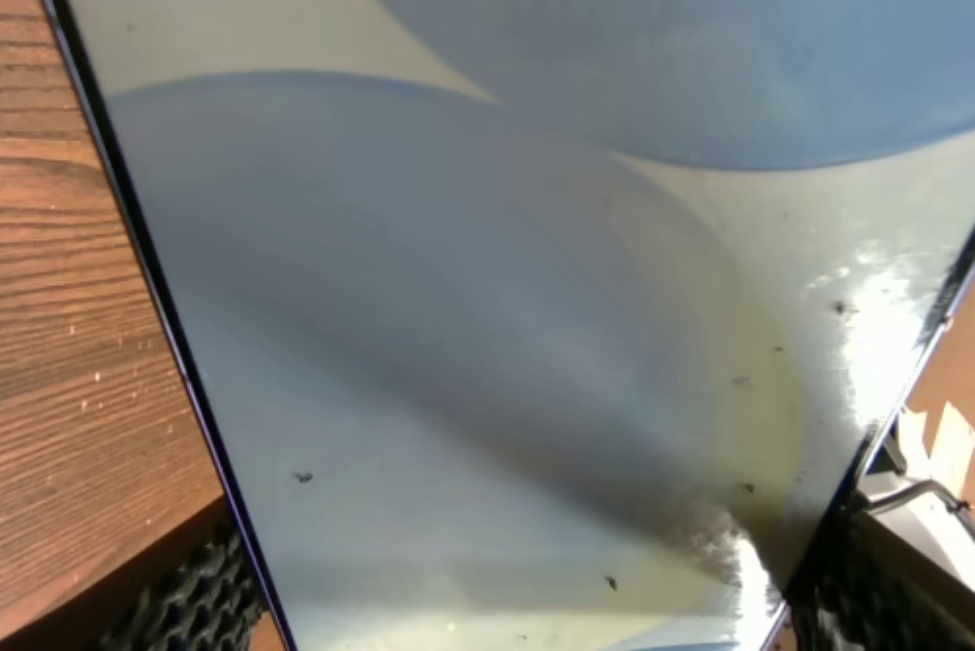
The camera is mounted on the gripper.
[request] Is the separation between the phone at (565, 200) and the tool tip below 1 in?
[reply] no
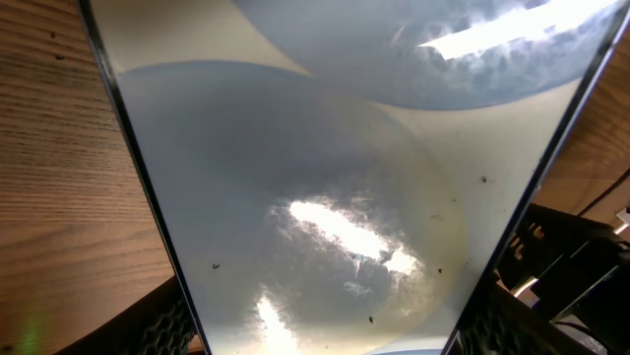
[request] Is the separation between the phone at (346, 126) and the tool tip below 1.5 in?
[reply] no
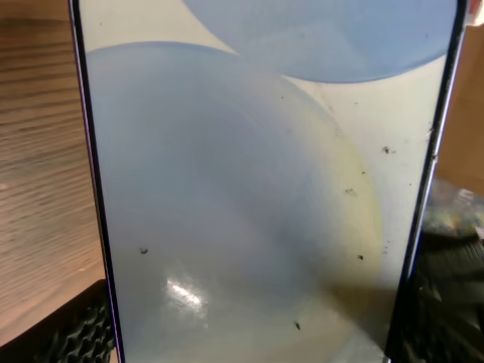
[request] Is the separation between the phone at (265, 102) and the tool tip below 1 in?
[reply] no
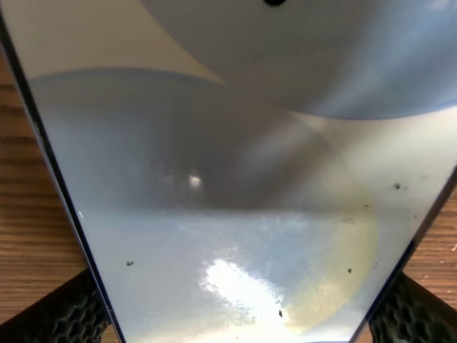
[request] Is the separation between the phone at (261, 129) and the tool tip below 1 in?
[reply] no
